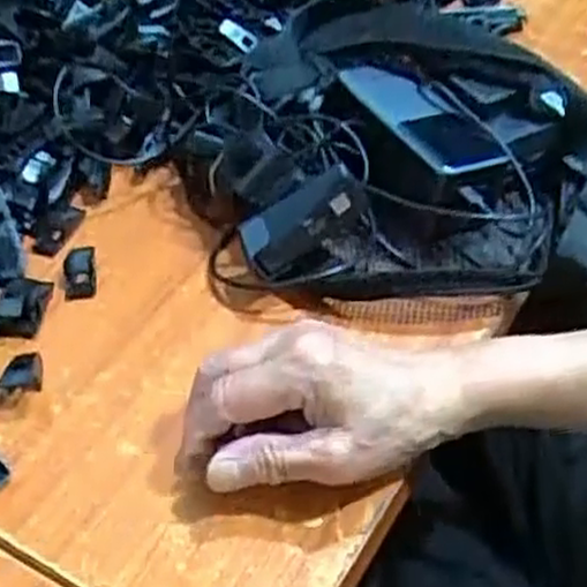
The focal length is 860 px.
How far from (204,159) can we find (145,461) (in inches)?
8.32

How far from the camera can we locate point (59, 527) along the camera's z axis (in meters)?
0.41

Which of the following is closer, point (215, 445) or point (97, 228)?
point (215, 445)

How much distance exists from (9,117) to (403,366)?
353mm

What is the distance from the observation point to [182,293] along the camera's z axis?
20.43 inches

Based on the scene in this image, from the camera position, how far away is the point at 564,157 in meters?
0.56

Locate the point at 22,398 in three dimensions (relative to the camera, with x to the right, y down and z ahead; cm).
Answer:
(-14.8, 5.7, 46.6)

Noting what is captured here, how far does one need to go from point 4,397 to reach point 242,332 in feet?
0.45

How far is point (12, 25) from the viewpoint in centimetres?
62.6

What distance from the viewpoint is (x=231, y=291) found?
19.81 inches

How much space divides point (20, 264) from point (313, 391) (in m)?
0.25

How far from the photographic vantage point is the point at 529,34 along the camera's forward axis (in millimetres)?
710

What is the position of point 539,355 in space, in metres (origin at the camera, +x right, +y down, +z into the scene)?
(0.120, 0.031, 0.417)

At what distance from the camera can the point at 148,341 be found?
19.40 inches

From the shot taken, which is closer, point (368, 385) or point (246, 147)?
point (368, 385)

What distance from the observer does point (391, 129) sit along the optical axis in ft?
1.72

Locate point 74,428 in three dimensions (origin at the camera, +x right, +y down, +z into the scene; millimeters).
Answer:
(-116, 72, 453)

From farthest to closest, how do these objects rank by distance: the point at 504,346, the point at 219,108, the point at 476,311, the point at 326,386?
the point at 219,108 → the point at 476,311 → the point at 504,346 → the point at 326,386

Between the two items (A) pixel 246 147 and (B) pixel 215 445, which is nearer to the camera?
(B) pixel 215 445

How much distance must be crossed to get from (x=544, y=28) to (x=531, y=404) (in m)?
0.43

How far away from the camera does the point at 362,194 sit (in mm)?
498

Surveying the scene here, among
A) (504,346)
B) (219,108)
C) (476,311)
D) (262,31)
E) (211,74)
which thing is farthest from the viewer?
(262,31)

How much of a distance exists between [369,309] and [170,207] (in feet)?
0.55
